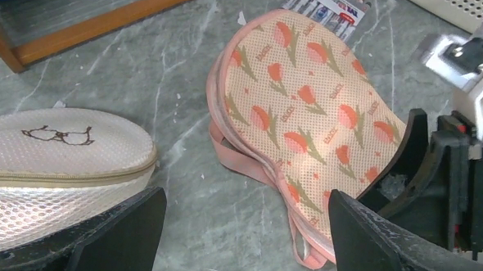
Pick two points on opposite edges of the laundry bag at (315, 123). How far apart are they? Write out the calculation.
True span ~ 18.1 cm
Opposite edges: (248, 175), (370, 81)
Span in pixels = sqrt((370 - 248)**2 + (175 - 81)**2) = 154 px
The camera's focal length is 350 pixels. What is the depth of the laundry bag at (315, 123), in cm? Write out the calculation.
Depth = focal length * true span / span in pixels = 350 * 18.1 / 154 = 41.1 cm
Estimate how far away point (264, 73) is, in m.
0.397
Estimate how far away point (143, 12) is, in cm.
41.5
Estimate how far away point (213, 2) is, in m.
0.452
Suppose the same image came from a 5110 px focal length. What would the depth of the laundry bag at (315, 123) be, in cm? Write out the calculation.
Depth = focal length * true span / span in pixels = 5110 * 18.1 / 154 = 600.6 cm
